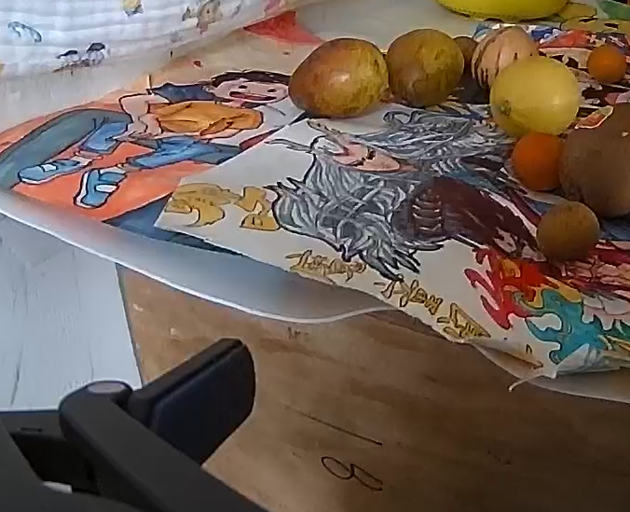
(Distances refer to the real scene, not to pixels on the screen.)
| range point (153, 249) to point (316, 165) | 4.5 inches |
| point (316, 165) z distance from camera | 14.7 inches |
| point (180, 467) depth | 3.3 inches |
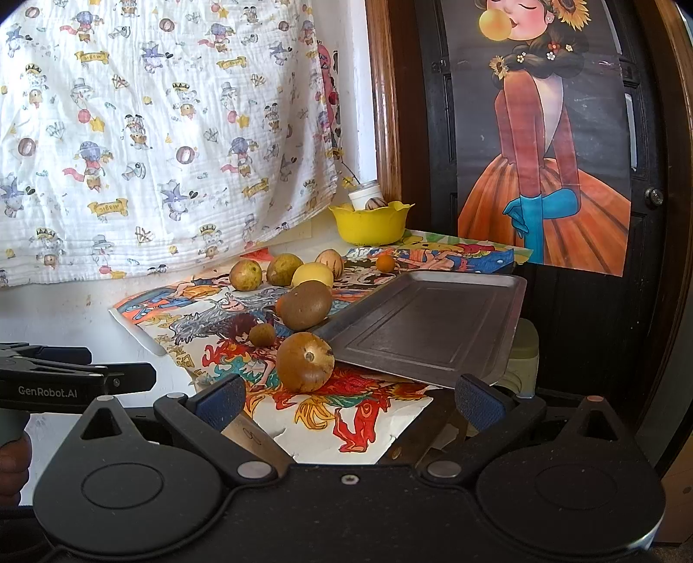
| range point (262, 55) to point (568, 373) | 52.6 inches |
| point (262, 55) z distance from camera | 21.7 inches |
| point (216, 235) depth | 22.7 inches |
